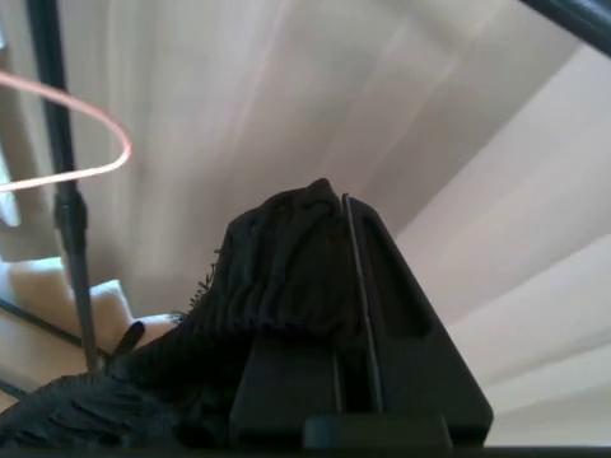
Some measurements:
Q1. Out of pixel x=521, y=47 and pixel x=162, y=83, which is closer in?
A1. pixel x=521, y=47

Q2. If I'm looking through this camera, how far away is pixel x=22, y=285, in cm?
A2. 113.8 centimeters

Q3. Is pixel x=494, y=42 less than 20 centimeters out from the lens?
A3. no

Q4. Pixel x=466, y=101 — depth, in cm?
A4. 43.0 centimeters

Q5. How much extra depth does pixel x=251, y=87 have over pixel x=322, y=52, in cm?
A5. 7.6 centimeters

